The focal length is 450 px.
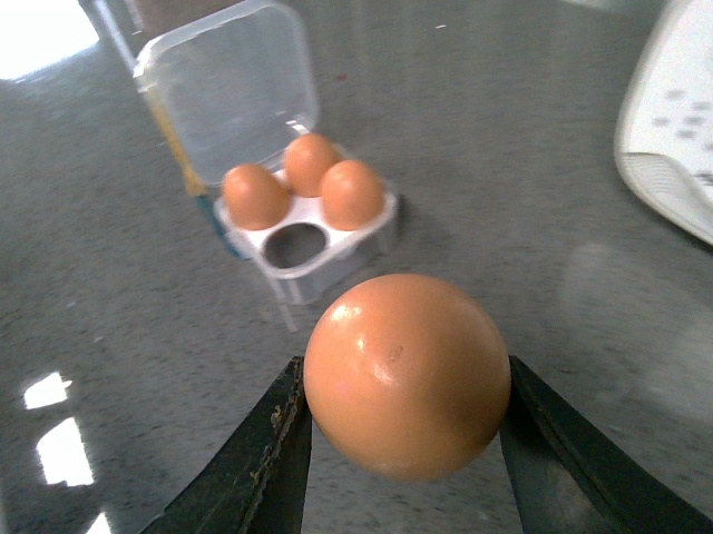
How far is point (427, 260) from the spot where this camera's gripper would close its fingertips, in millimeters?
206

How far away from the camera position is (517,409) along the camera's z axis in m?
0.084

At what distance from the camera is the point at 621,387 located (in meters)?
0.227

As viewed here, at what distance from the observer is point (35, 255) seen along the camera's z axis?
0.353 metres

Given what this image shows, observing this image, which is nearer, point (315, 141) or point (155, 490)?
point (155, 490)

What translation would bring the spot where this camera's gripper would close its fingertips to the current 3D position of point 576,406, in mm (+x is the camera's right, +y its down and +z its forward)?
(104, 46, 124)

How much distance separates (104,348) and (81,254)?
0.336 feet

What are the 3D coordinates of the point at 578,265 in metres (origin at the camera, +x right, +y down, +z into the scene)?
(0.141, -0.005, 0.280)

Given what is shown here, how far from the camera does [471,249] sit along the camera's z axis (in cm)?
30.2

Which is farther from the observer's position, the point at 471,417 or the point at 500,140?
the point at 500,140

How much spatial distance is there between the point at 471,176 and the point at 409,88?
147 mm

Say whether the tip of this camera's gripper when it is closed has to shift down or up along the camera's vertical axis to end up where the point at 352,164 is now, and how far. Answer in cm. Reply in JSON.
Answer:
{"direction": "up", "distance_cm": 9.0}

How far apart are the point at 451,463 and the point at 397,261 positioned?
0.750 ft

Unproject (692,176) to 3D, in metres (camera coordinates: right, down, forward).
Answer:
(0.188, -0.054, 0.246)

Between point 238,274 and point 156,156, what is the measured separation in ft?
0.631

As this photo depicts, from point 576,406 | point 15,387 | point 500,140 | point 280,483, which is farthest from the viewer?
point 500,140

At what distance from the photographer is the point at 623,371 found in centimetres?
23.3

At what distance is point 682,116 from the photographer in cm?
23.6

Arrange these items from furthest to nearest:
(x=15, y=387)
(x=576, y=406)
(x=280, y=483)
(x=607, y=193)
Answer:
1. (x=607, y=193)
2. (x=15, y=387)
3. (x=576, y=406)
4. (x=280, y=483)

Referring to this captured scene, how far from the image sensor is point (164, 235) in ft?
1.141

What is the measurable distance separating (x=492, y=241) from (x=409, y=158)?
0.111 metres

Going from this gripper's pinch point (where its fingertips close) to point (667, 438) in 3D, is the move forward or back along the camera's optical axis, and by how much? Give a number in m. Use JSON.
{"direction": "forward", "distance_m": 0.108}

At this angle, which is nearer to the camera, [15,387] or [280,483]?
[280,483]

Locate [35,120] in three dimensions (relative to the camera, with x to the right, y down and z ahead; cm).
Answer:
(-37.3, -17.6, 50.8)

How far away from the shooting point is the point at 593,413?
8.71 inches

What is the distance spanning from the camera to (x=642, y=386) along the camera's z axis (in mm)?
226

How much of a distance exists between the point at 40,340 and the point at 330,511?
231mm
